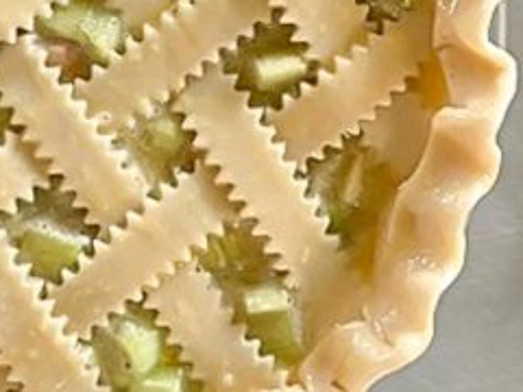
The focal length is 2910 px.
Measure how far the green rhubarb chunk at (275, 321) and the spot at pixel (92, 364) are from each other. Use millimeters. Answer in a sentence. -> They're about 45mm apart.
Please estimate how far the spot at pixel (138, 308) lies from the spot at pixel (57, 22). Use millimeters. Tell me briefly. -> Looks like 72mm.
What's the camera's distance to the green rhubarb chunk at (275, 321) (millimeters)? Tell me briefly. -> 697mm.
